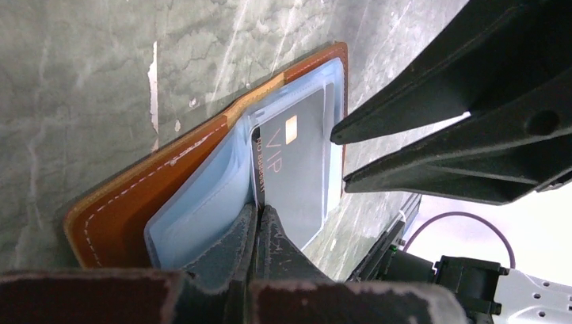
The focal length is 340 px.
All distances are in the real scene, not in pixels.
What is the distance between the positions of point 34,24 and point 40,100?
1.5 cm

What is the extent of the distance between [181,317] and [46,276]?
0.014 meters

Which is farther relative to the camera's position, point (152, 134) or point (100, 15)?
point (152, 134)

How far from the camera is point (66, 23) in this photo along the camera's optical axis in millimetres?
73

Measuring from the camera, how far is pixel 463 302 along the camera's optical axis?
1.260 ft

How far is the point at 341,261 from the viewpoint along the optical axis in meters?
0.317

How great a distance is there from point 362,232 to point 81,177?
31.1 centimetres

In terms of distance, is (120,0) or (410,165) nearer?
(120,0)

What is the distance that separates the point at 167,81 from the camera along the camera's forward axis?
3.90 inches

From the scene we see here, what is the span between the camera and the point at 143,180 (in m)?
0.096

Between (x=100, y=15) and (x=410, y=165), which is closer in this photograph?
(x=100, y=15)

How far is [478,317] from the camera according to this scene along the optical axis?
14.72 inches

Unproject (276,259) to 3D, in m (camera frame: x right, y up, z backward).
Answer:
(-0.003, -0.025, -0.086)

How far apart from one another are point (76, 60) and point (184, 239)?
0.060m

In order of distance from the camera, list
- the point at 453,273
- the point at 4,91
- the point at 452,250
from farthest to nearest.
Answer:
the point at 452,250
the point at 453,273
the point at 4,91

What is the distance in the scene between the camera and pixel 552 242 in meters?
0.606

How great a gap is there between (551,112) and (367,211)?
0.809ft

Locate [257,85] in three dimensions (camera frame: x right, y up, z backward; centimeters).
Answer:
(-1.2, 3.0, -13.7)

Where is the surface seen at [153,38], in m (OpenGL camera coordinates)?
(-0.036, 0.033, -0.092)

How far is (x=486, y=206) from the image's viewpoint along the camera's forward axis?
653 millimetres

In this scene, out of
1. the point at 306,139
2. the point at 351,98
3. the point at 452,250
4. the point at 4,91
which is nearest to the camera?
the point at 4,91

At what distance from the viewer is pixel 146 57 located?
0.091 metres

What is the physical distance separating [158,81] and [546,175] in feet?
0.498
